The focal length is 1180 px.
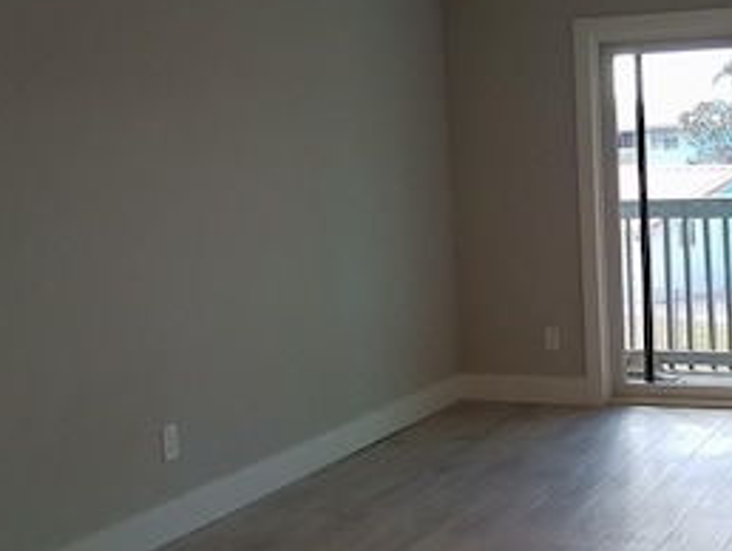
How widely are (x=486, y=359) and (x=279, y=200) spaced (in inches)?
72.2

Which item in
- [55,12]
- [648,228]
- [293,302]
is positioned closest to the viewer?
[55,12]

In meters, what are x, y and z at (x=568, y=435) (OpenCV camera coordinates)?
(0.94, 0.75, 5.45)

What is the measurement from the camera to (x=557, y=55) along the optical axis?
19.3ft

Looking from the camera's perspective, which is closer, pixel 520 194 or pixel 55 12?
pixel 55 12

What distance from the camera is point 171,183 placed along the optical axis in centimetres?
443

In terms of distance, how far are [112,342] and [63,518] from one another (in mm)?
584

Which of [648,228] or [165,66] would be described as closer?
[165,66]

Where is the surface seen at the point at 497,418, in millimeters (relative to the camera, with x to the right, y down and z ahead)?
(660, 712, 5870)

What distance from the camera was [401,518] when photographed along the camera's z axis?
4.45m

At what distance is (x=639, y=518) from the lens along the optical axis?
418cm

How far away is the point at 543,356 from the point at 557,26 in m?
1.71

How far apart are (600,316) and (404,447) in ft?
4.14

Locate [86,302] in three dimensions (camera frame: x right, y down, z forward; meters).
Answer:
(-0.89, 0.08, 4.08)

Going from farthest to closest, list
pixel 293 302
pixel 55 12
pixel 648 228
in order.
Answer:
1. pixel 648 228
2. pixel 293 302
3. pixel 55 12

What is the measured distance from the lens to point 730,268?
5749 millimetres

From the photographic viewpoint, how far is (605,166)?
5.91 m

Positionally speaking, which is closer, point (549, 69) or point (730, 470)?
point (730, 470)

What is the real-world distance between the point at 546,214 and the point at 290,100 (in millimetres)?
1645

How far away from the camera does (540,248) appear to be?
6063 millimetres

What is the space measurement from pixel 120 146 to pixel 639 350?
3033mm

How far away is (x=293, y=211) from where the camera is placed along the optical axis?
5.05 meters

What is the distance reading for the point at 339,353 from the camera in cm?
534
